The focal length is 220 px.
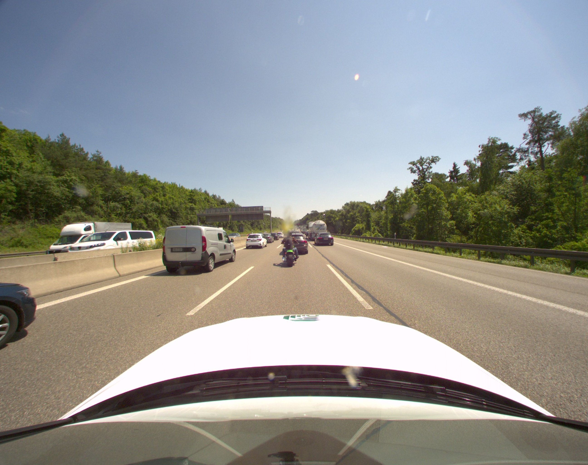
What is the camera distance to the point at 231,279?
7280mm

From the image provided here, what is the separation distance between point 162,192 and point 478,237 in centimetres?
6880

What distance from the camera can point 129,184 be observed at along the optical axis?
2106 inches

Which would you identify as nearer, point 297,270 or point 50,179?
point 297,270

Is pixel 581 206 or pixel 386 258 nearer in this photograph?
pixel 386 258

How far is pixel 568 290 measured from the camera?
533 centimetres

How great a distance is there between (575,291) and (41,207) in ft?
170

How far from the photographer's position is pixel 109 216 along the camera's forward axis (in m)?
44.5

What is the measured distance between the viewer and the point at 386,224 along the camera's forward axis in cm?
5006

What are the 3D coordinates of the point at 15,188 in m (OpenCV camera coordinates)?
(-33.34, -4.98, 25.94)

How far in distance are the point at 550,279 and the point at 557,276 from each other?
57 centimetres

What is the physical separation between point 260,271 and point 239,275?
3.31 feet

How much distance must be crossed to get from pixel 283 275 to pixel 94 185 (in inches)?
1989

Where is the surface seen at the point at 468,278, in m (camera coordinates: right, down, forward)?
(5.39, 1.46, 6.95)

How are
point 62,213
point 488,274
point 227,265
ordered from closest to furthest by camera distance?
point 488,274
point 227,265
point 62,213

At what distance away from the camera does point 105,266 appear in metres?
7.63

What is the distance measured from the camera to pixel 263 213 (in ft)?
209

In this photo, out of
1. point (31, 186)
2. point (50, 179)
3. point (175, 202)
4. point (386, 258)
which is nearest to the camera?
point (386, 258)

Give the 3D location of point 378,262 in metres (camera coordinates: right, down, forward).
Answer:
(3.92, 1.51, 10.65)

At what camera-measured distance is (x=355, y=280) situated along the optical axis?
22.6 ft

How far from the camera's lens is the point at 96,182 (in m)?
41.2

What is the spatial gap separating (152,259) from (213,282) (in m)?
5.08

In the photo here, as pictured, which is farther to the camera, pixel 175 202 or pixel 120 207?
pixel 175 202
